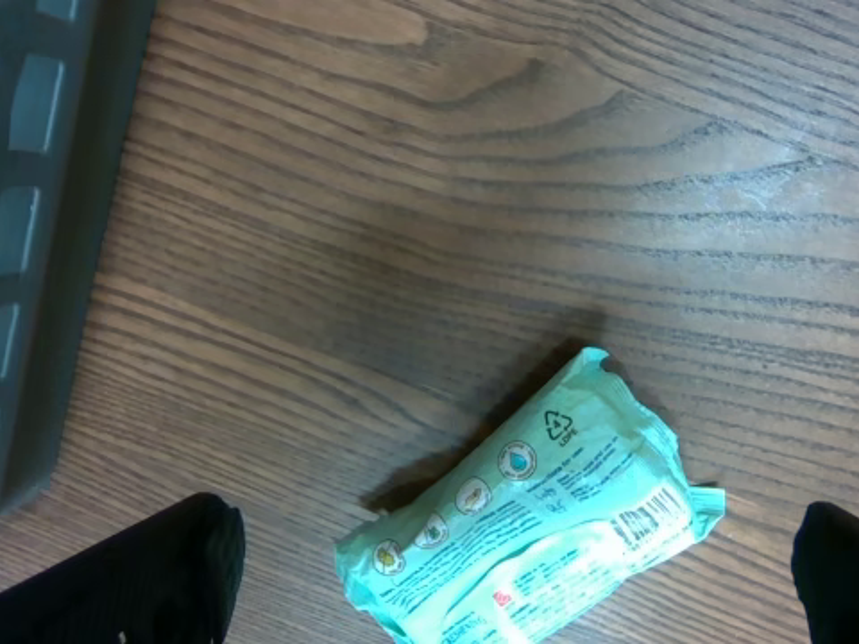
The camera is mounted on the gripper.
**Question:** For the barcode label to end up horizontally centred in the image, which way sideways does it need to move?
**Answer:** left

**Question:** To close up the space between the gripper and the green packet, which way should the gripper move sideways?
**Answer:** right

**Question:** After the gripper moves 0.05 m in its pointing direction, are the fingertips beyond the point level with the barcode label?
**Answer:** no

